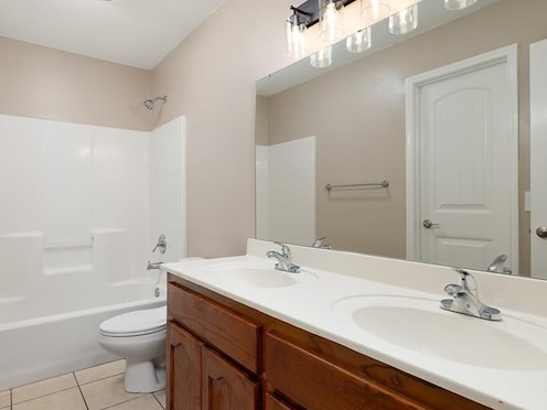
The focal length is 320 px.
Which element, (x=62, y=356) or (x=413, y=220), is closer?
(x=413, y=220)

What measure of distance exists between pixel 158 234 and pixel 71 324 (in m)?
1.08

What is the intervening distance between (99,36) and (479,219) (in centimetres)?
283

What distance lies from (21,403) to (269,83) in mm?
2309

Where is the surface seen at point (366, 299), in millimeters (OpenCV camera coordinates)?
(290, 300, 1044)

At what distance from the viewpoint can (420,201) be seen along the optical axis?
1.23 meters

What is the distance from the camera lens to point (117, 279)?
2.90 m

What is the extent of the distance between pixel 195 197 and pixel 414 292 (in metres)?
1.69

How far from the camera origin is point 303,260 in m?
1.58

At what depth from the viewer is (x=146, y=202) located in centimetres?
312

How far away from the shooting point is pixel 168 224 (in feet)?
8.99

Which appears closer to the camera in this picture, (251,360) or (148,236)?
(251,360)

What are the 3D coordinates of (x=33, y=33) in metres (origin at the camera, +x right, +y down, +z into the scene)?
(-1.89, -1.35, 2.35)

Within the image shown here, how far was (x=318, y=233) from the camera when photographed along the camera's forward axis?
5.14 feet

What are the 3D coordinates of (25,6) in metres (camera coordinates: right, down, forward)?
(-1.68, -1.35, 2.02)

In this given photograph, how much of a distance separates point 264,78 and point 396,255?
1.17 m

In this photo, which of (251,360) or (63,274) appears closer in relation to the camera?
(251,360)

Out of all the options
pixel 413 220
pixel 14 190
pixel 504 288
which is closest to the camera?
pixel 504 288

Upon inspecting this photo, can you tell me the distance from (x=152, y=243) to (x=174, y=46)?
1814mm

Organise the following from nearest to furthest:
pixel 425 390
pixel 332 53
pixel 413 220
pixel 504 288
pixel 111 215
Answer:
1. pixel 425 390
2. pixel 504 288
3. pixel 413 220
4. pixel 332 53
5. pixel 111 215

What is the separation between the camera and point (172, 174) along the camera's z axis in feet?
8.76

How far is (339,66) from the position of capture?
150 centimetres

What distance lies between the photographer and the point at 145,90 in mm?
3114
